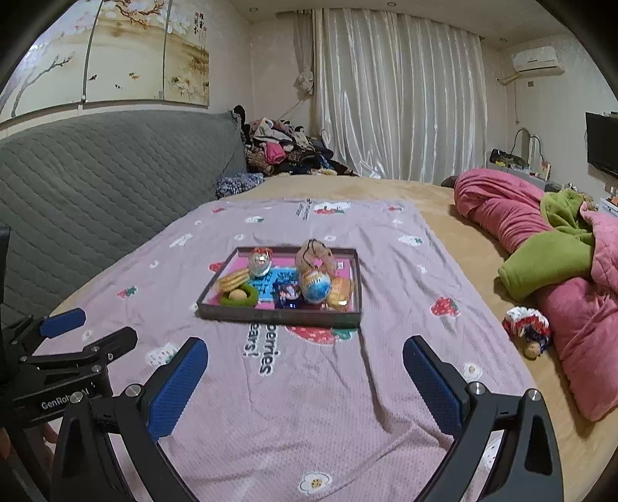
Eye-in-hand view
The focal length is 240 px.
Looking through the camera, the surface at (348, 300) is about 409mm away.
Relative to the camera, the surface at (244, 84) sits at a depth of 1993mm.
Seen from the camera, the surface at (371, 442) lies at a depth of 208mm.
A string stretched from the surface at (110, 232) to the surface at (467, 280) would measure 1097mm.
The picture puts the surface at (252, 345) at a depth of 358mm.
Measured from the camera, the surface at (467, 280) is 471mm away.
